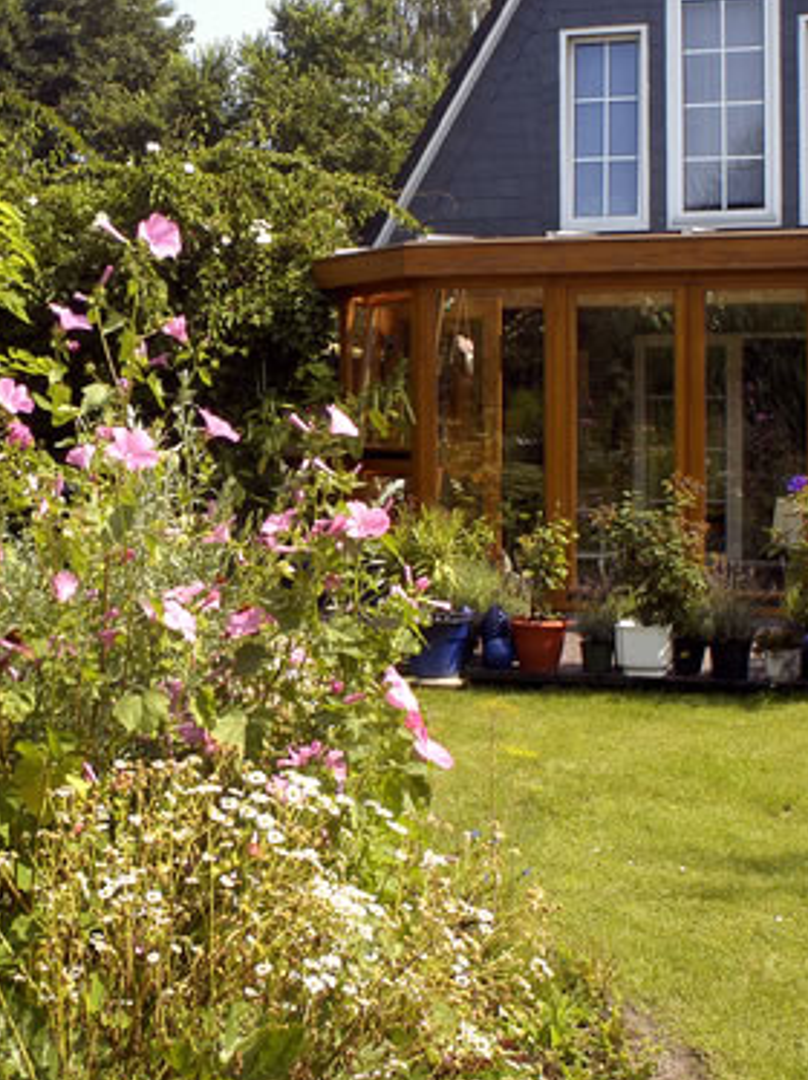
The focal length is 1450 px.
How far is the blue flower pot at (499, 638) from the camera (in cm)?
857.0
